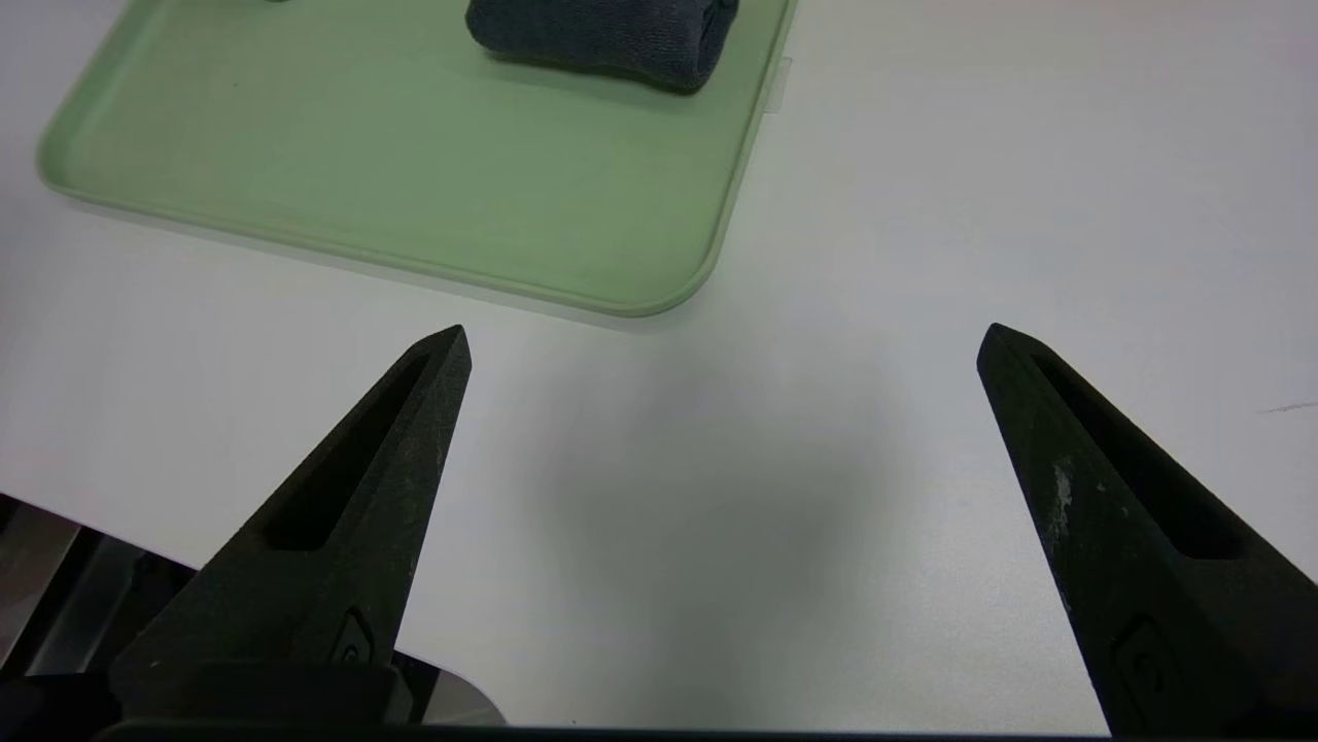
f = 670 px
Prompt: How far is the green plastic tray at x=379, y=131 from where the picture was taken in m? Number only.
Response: 0.327

